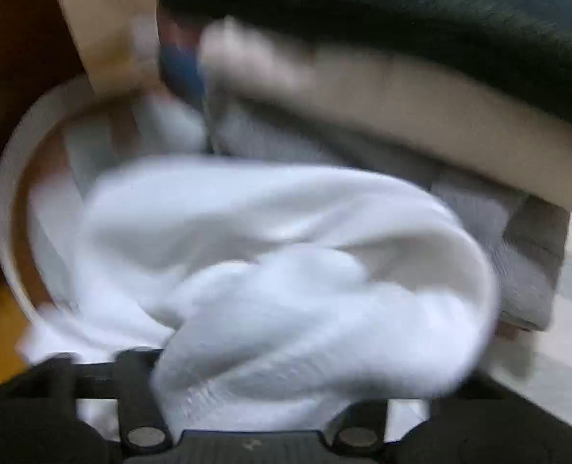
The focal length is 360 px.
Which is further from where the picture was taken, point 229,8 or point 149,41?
point 149,41

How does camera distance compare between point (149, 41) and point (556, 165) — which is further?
point (149, 41)

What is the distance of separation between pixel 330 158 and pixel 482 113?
0.317 feet

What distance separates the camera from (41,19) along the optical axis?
21.5 cm

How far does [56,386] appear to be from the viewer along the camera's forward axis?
0.221 ft

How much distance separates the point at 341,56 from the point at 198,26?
94 millimetres

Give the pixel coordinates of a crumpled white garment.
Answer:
(270, 249)

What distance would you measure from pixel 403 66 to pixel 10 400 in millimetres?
207

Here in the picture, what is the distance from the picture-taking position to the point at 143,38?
1.471ft

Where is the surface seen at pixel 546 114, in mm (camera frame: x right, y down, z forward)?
(132, -60, 141)

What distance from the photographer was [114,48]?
51.3 cm

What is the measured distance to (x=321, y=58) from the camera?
0.187 m

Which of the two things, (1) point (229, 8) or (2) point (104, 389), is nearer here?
(2) point (104, 389)

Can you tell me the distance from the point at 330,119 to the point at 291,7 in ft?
0.230

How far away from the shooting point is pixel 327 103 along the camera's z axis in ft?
0.654

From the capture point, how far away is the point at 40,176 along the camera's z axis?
24.3 cm

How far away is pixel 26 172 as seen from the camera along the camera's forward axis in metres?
0.232

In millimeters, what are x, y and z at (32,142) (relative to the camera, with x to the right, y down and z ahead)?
(-205, -78, 238)
